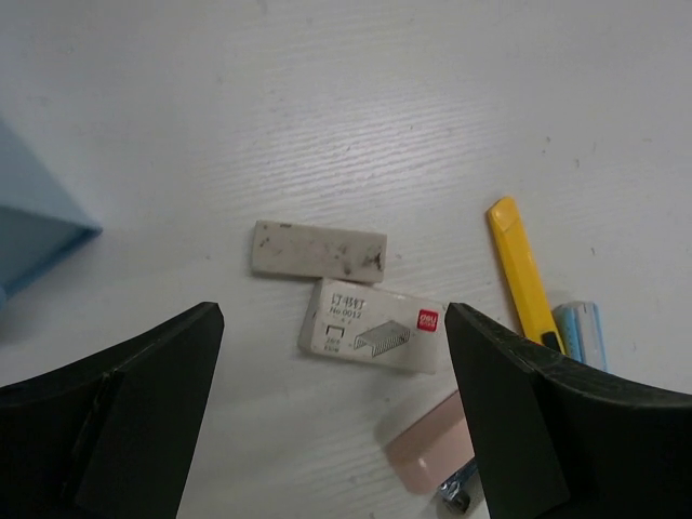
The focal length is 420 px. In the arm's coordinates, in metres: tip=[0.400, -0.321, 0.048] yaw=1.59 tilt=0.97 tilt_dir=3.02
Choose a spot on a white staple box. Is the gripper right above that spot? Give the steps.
White staple box: pixel (373, 329)
Going straight down, the gripper lands at: (325, 310)
Offset right in the image ≈ 0.019 m
Offset up in the image ≈ -0.008 m
Image right, in the arm's axes = (cos(yaw), sin(yaw)) = (cos(1.59), sin(1.59)) = (-0.019, 1.000)
Image up, in the arm's axes = (-sin(yaw), cos(yaw)) = (-1.000, -0.019)
Move = offset right · image right + offset up · image up = 0.019 · (-0.019, 1.000) + (-0.008) · (-1.000, -0.019) = (0.008, 0.019) m
Target = tip + move = (0.400, -0.321) + (0.008, 0.019) = (0.408, -0.302) m
Distance to move = √(0.008² + 0.019²) = 0.021 m
Lined up (within 0.02 m)? 0.021 ≥ 0.02, so no
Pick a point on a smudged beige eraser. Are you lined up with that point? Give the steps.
Smudged beige eraser: pixel (318, 251)
Going straight down, the gripper lands at: (325, 310)
Offset right in the image ≈ -0.002 m
Offset up in the image ≈ 0.023 m
Image right, in the arm's axes = (cos(yaw), sin(yaw)) = (cos(1.59), sin(1.59)) = (-0.019, 1.000)
Image up, in the arm's axes = (-sin(yaw), cos(yaw)) = (-1.000, -0.019)
Move = offset right · image right + offset up · image up = -0.002 · (-0.019, 1.000) + 0.023 · (-1.000, -0.019) = (-0.023, -0.002) m
Target = tip + move = (0.400, -0.321) + (-0.023, -0.002) = (0.377, -0.323) m
Distance to move = √((-0.023)² + (-0.002)²) = 0.023 m
Lined up (within 0.02 m)? 0.023 ≥ 0.02, so no
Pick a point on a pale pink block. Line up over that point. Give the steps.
Pale pink block: pixel (433, 444)
Going straight down, the gripper lands at: (325, 310)
Offset right in the image ≈ 0.042 m
Offset up in the image ≈ -0.055 m
Image right, in the arm's axes = (cos(yaw), sin(yaw)) = (cos(1.59), sin(1.59)) = (-0.019, 1.000)
Image up, in the arm's axes = (-sin(yaw), cos(yaw)) = (-1.000, -0.019)
Move = offset right · image right + offset up · image up = 0.042 · (-0.019, 1.000) + (-0.055) · (-1.000, -0.019) = (0.054, 0.043) m
Target = tip + move = (0.400, -0.321) + (0.054, 0.043) = (0.454, -0.278) m
Distance to move = √(0.054² + 0.043²) = 0.069 m
Lined up to begin with (within 0.02 m)? 0.069 ≥ 0.02, so no
